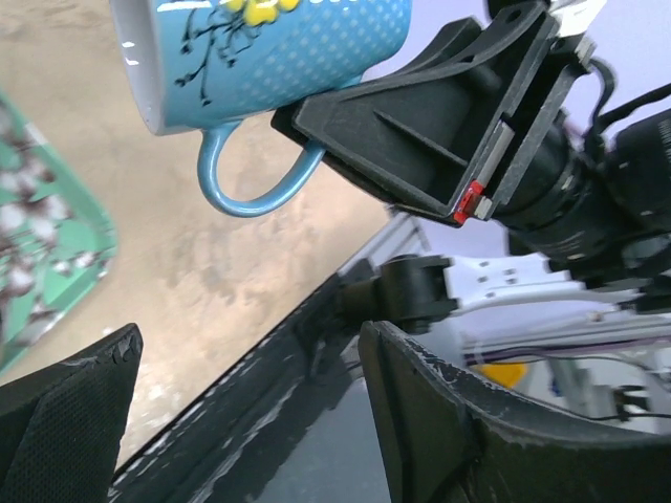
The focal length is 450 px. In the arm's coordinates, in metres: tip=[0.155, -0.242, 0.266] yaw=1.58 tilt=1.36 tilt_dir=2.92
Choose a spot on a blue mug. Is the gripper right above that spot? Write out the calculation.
Blue mug: at (229, 58)
Going straight down, the gripper lands at: (8, 396)
Error right in the picture ≈ -0.038 m, ignoring height (the point only appears right of the landing spot because of the viewpoint)
Error up in the picture ≈ 0.073 m
Picture right, in the arm's axes = (cos(yaw), sin(yaw)) = (cos(1.58), sin(1.58)) = (-0.009, 1.000)
Picture up, in the arm's axes = (-sin(yaw), cos(yaw)) = (-1.000, -0.009)
Move = error right × picture right + error up × picture up = -0.038 × (-0.009, 1.000) + 0.073 × (-1.000, -0.009) = (-0.073, -0.039) m
New position = tip + move = (0.155, -0.242) + (-0.073, -0.039) = (0.082, -0.281) m
Distance to move = √((-0.073)² + (-0.039)²) = 0.083 m
Lined up (within 0.02 m)? 0.083 ≥ 0.02, so no
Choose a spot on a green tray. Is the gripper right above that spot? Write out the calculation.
Green tray: at (25, 235)
Going straight down, the gripper lands at: (8, 396)
Error right in the picture ≈ -0.016 m, ignoring height (the point only appears right of the landing spot because of the viewpoint)
Error up in the picture ≈ 0.116 m
Picture right, in the arm's axes = (cos(yaw), sin(yaw)) = (cos(1.58), sin(1.58)) = (-0.009, 1.000)
Picture up, in the arm's axes = (-sin(yaw), cos(yaw)) = (-1.000, -0.009)
Move = error right × picture right + error up × picture up = -0.016 × (-0.009, 1.000) + 0.116 × (-1.000, -0.009) = (-0.116, -0.017) m
New position = tip + move = (0.155, -0.242) + (-0.116, -0.017) = (0.039, -0.259) m
Distance to move = √((-0.116)² + (-0.017)²) = 0.117 m
Lined up (within 0.02 m)? 0.117 ≥ 0.02, so no
